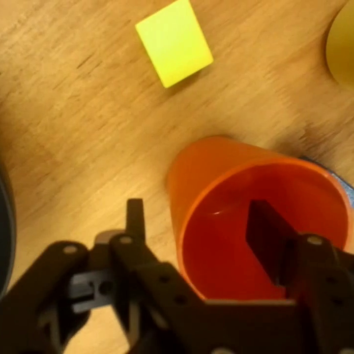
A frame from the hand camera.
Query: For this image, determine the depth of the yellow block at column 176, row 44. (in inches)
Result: Its depth is about 7.0 inches.
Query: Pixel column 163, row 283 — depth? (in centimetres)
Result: Pixel column 163, row 283 sits about 9.5 centimetres away.
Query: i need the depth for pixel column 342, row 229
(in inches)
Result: Looks like 6.7 inches.
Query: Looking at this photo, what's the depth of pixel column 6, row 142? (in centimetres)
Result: Around 20.4 centimetres.
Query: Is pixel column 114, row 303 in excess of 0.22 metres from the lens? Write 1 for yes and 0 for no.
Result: 0
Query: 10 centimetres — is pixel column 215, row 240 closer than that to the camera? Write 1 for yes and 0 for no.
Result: 0
